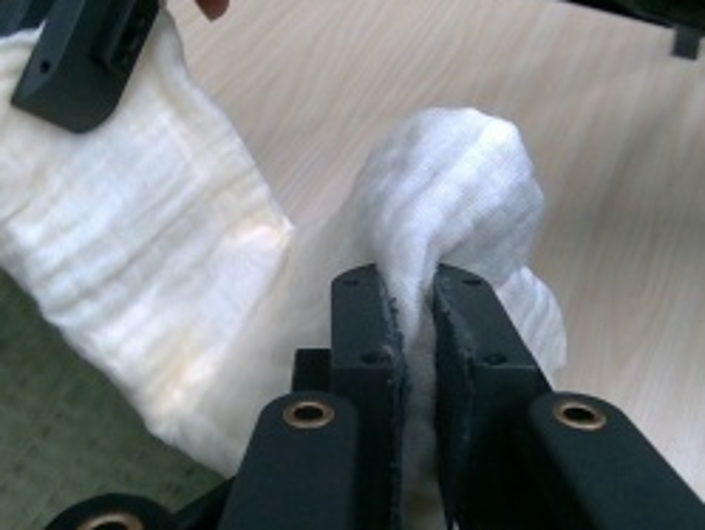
distance from camera to the point at x=417, y=338: 10cm
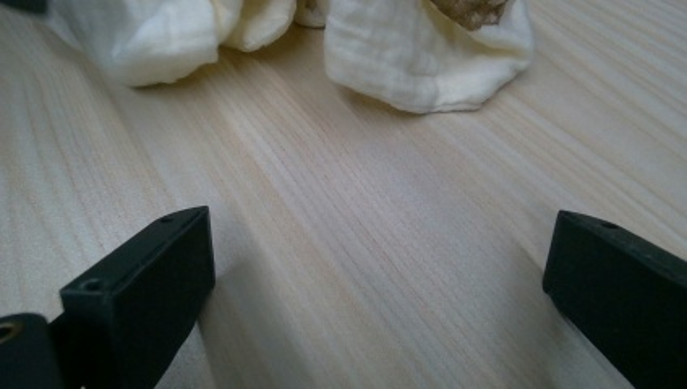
distance from camera to the point at x=666, y=57: 14cm
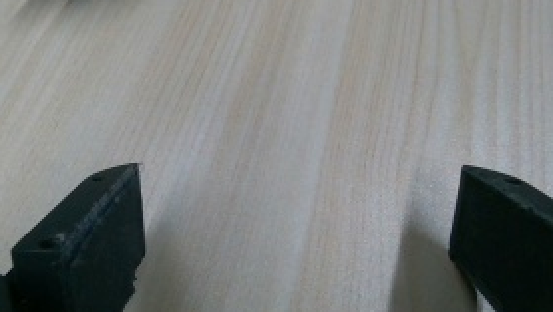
distance from camera to the point at x=62, y=28: 14cm
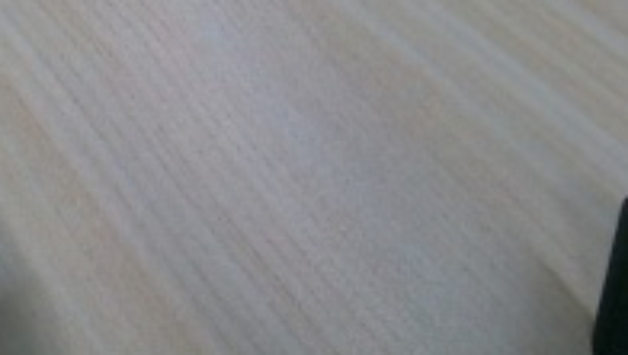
distance from camera to the point at x=379, y=46: 12cm
